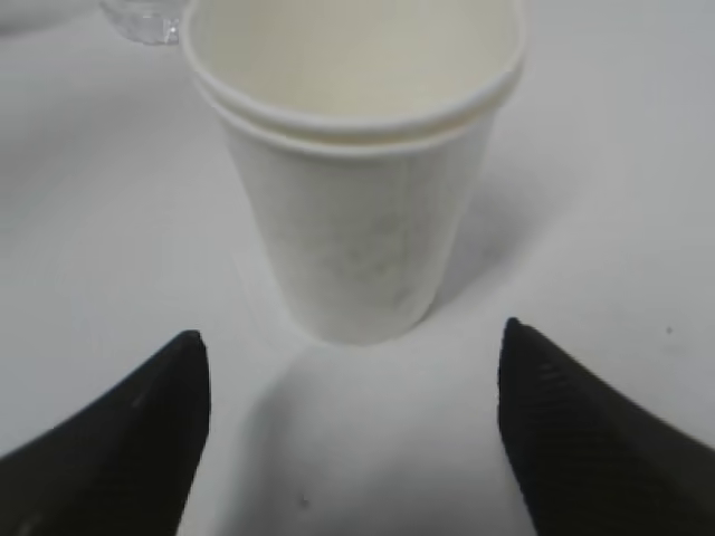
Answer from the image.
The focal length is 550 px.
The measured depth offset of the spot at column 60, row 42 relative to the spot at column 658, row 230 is 0.088 metres.
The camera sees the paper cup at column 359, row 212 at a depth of 0.120 metres.
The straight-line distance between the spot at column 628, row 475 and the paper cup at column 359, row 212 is 0.071 metres.
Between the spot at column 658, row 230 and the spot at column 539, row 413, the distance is 0.133 metres.
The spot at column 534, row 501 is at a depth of 0.104 metres.
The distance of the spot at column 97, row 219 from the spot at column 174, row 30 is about 0.127 metres.
